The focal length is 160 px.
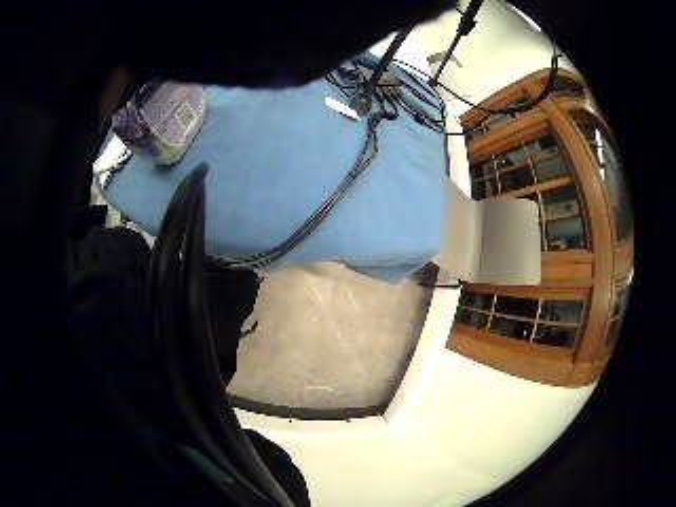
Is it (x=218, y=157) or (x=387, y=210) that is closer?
(x=218, y=157)

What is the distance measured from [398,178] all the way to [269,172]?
186mm

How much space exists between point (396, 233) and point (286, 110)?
0.240 m

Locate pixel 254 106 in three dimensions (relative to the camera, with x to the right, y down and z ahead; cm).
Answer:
(-12.8, -19.6, 16.7)

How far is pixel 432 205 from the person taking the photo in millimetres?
260

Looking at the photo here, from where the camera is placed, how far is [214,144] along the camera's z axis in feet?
0.477

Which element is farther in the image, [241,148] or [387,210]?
[387,210]

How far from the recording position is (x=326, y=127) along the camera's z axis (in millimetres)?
204

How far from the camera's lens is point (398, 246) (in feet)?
0.741

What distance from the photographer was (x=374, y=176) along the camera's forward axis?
0.732 ft

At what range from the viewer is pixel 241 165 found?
161 mm

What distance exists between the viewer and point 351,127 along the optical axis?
0.218 m

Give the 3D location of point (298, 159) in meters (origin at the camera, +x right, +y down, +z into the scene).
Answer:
(-0.056, -0.105, 0.187)

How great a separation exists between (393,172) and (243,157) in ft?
0.697

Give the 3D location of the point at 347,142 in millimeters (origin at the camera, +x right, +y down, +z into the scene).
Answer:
(6, -146, 213)

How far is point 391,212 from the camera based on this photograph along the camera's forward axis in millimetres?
227

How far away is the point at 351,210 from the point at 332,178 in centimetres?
4.8

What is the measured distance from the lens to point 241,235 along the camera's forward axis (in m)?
0.161

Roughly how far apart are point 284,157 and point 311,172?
4.0cm

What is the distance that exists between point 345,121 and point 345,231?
17.5cm
